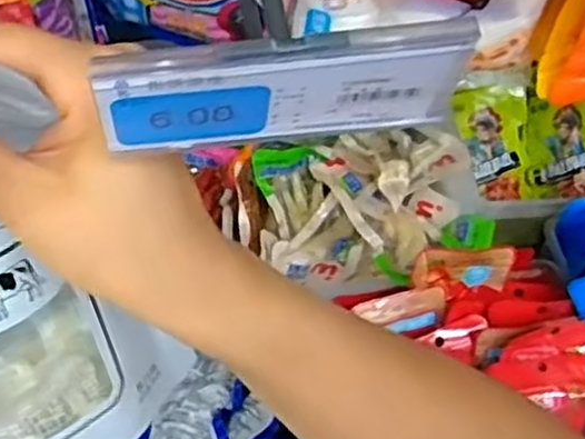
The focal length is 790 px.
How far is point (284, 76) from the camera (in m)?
0.214
